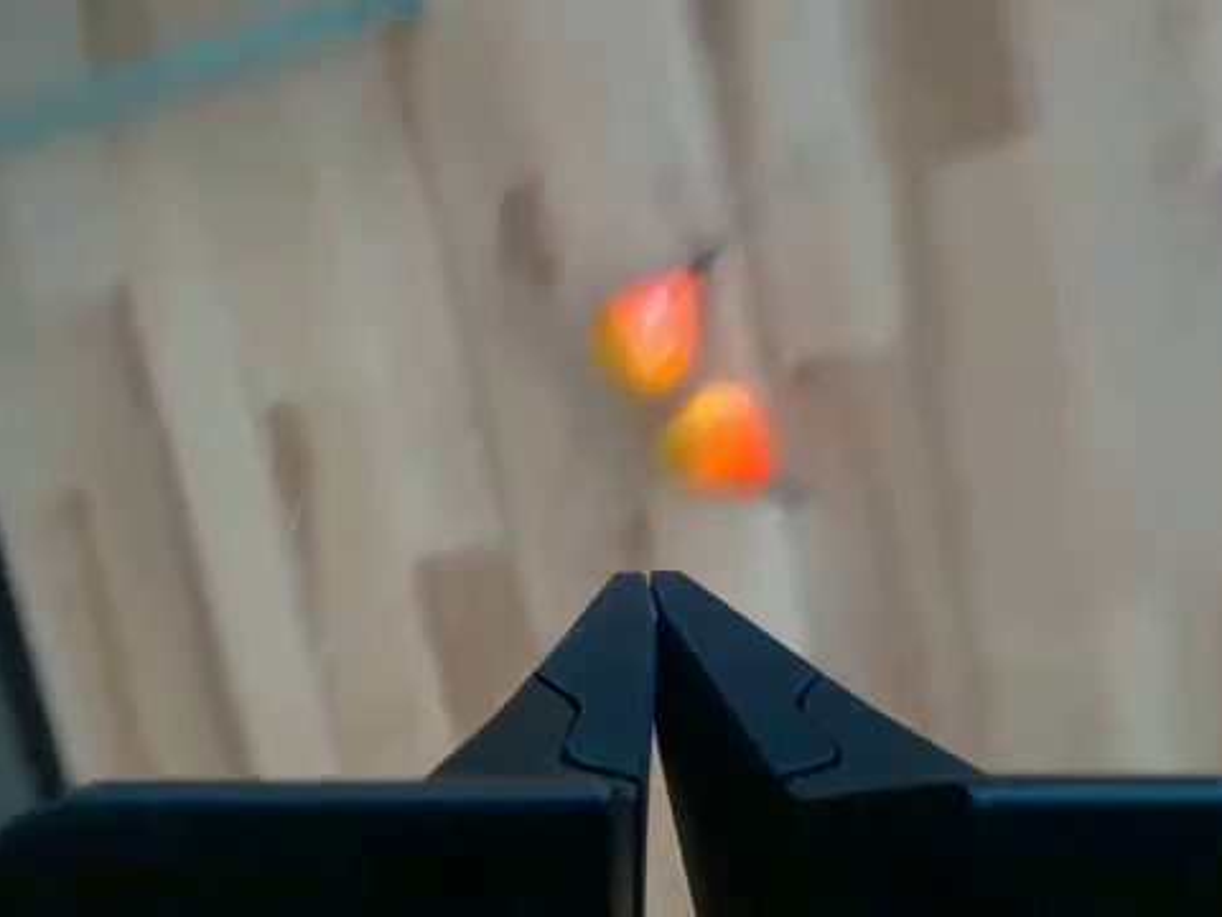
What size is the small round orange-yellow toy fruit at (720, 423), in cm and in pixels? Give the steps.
Physical size: about 3.3 cm
Opposite edges: (720, 383), (720, 495)
Apparent size = 495 - 383 = 112 px
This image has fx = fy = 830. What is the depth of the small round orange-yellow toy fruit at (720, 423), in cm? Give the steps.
Distance = focal length * physical size / apparent size = 830 * 3.3 / 112 = 24.5 cm
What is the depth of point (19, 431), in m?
0.329
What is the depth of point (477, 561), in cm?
28.9
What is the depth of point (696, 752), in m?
0.079
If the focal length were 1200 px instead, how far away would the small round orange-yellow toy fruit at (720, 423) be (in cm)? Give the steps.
Distance = focal length * physical size / apparent size = 1200 * 3.3 / 112 = 35.4 cm
